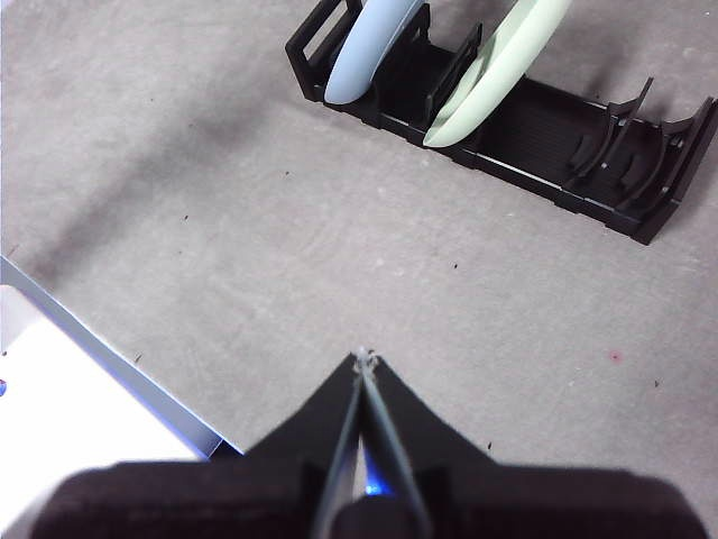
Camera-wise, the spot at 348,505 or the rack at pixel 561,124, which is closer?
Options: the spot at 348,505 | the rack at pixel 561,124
the spot at 348,505

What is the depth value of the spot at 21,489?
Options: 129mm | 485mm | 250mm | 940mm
485mm

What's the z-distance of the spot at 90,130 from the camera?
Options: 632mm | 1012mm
632mm

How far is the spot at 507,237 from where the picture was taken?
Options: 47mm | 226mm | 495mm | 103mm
495mm

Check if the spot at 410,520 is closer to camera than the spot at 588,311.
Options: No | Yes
Yes

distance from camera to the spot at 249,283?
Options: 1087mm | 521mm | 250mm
521mm

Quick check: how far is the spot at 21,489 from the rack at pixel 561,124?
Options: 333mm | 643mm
643mm

